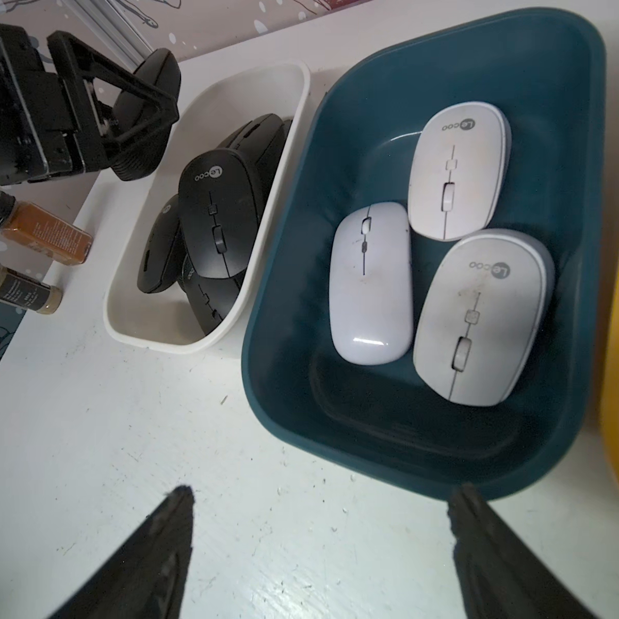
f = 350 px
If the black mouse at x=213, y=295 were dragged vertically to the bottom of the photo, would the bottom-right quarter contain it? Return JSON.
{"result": "no"}

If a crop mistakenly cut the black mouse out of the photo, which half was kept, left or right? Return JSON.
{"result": "right"}

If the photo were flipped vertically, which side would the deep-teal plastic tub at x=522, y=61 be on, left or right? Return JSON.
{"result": "right"}

